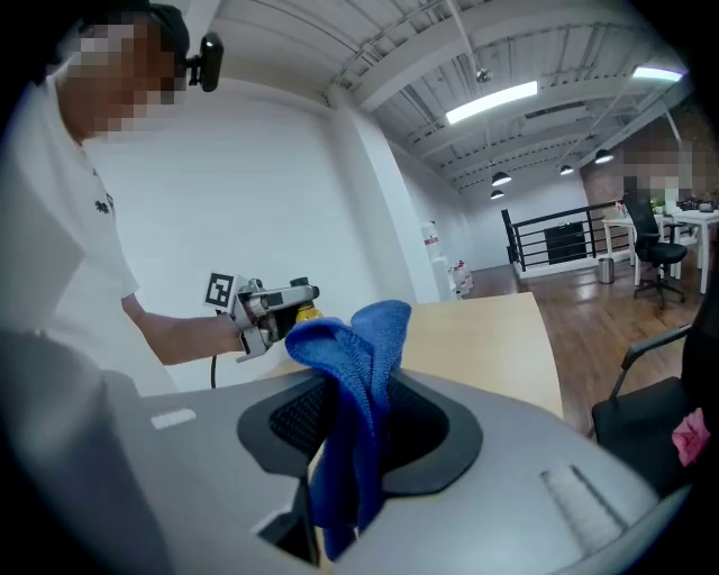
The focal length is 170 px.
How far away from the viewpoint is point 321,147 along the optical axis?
1.18 metres

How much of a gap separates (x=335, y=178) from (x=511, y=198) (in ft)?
18.98

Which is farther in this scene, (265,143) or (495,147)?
(495,147)

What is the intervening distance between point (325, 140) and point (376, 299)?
4.806 feet

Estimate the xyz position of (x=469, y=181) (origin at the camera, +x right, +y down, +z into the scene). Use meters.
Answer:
(3.462, -3.344, 4.487)

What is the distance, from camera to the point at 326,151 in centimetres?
121.0

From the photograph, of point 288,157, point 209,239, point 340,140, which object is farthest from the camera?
point 340,140

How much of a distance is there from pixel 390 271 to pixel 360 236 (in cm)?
37.7

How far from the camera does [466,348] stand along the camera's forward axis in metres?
0.47

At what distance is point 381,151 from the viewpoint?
1375mm

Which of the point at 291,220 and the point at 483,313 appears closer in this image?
the point at 483,313

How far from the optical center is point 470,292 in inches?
112.44

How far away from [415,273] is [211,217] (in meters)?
1.41

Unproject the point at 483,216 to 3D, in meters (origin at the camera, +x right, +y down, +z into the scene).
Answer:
(3.946, -2.214, 4.627)

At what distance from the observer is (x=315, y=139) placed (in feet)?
3.75

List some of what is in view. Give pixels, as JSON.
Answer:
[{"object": "blue cloth", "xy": [357, 371]}]

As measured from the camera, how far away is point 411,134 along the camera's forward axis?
2334mm

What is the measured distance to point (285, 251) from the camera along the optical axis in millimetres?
903
